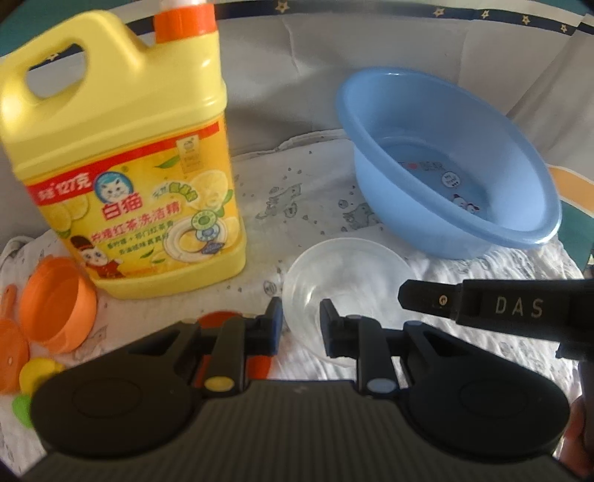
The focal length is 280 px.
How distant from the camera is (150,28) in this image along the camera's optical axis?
0.205m

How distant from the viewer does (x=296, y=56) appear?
26.9 centimetres

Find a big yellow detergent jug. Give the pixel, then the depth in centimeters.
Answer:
(130, 167), 12.6 centimeters

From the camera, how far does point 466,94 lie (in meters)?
0.292

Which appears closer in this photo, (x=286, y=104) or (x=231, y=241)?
(x=231, y=241)

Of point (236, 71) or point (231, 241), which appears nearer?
point (231, 241)

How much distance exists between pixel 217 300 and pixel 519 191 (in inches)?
14.41

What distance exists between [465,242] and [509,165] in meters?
0.182

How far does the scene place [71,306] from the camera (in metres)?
0.193

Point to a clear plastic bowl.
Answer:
(353,282)

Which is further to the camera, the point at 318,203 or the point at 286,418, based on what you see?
the point at 318,203

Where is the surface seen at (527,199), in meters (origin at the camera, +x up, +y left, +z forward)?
(0.046, -0.273, 0.244)

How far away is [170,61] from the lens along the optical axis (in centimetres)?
10.1

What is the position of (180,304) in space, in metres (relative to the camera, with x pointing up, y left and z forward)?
(-0.057, 0.102, 0.216)

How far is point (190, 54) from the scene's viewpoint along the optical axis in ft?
0.339

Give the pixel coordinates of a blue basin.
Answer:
(408,230)

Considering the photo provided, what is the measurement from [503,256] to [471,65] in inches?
10.72

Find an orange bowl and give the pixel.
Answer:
[56,300]

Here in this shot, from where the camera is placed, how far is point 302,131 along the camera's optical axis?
0.314 meters

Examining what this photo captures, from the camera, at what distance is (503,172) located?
29.0cm

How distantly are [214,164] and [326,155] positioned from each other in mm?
180
